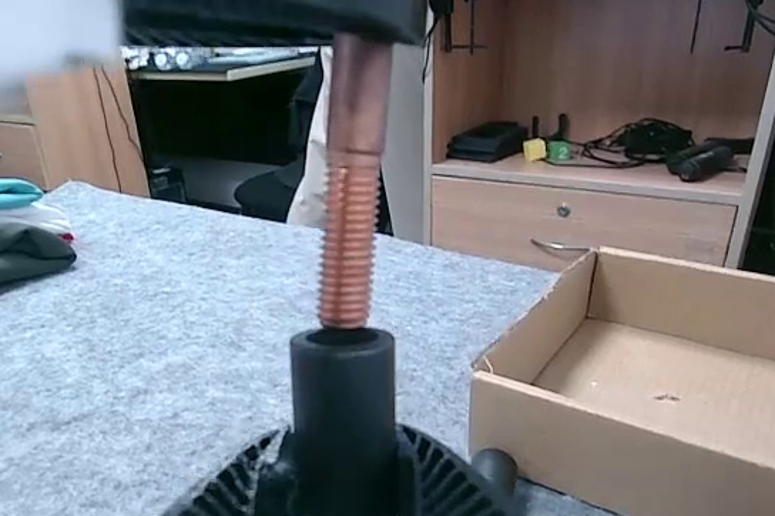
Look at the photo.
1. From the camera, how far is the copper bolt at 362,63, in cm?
It's roughly 10.7 cm from the lens.
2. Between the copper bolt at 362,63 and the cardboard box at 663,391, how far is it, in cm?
They're about 24.1 cm apart.
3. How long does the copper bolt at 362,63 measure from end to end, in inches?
1.9 in end to end.
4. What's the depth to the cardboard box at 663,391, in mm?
Around 295 mm.
